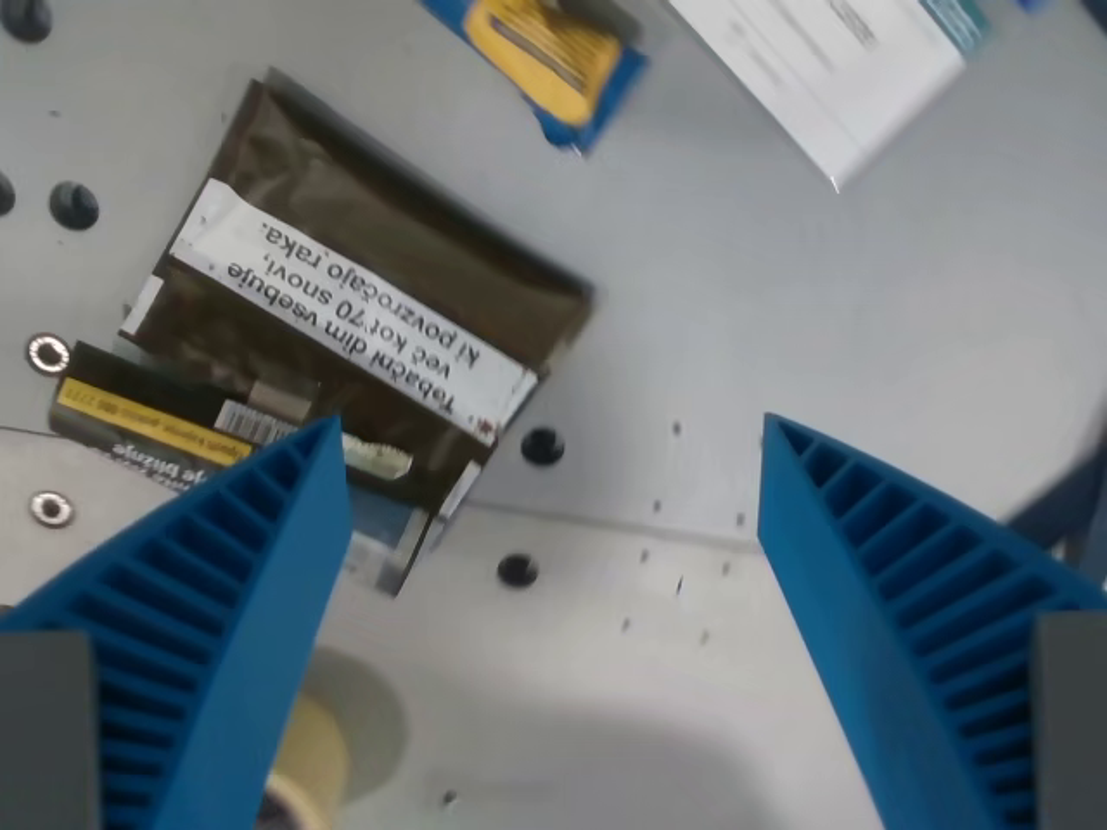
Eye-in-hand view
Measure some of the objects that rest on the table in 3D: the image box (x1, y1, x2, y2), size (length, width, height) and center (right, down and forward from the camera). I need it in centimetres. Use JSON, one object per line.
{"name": "brown tobacco pouch", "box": [121, 83, 590, 510], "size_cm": [14.4, 11.1, 1.6], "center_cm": [-7.3, -3.9, 39.8]}

